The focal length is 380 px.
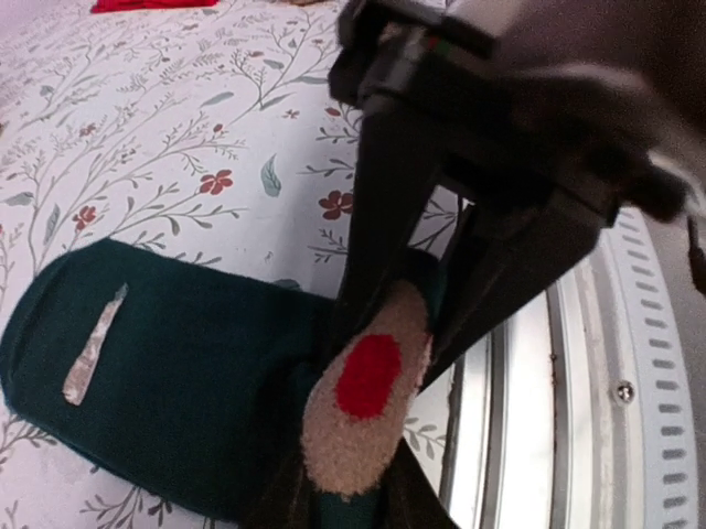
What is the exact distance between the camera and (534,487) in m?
0.11

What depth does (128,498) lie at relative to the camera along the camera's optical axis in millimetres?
94

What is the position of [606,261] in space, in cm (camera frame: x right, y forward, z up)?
(13.4, 16.6, -0.1)

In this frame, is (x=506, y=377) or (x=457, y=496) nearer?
(x=457, y=496)

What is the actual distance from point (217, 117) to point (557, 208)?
0.20m

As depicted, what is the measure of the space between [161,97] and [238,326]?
0.19m

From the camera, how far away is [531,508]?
0.333ft

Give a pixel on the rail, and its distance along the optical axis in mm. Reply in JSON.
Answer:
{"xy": [596, 365], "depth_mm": 133}

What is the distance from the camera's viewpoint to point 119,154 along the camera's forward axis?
0.19 metres

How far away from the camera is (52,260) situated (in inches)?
5.64

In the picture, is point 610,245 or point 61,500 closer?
point 61,500

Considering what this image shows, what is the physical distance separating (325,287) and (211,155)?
0.10 metres

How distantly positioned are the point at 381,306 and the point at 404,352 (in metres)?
0.01

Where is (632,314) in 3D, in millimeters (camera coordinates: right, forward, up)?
(139, 148, -27)

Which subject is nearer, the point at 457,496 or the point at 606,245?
the point at 457,496

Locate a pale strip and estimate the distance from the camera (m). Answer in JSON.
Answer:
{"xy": [94, 343], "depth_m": 0.120}

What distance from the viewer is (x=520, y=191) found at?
0.295 ft

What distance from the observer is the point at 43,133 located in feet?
0.66

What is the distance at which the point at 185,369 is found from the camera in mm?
121
